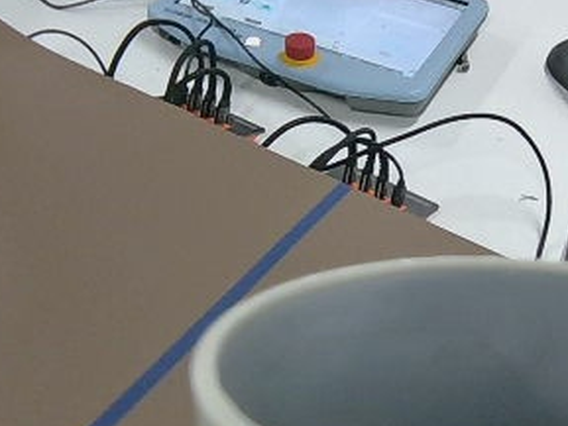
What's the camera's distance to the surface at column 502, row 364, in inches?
5.9 in
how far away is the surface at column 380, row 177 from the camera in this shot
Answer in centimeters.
70.5 cm
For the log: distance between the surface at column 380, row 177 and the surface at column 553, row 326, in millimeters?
561 mm
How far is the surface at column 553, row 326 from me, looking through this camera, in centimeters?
14.7 cm
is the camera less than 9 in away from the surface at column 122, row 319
Nope
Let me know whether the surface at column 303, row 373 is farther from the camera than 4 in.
Yep
